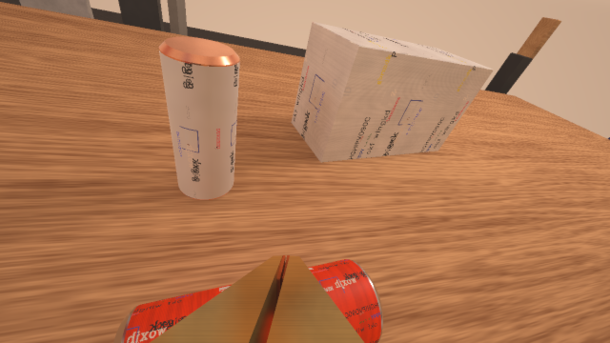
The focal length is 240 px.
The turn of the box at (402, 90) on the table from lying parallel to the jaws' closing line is 25 deg.
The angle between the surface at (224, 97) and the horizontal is 90 deg.
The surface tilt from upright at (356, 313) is 59 deg.
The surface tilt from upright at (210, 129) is 0 deg.
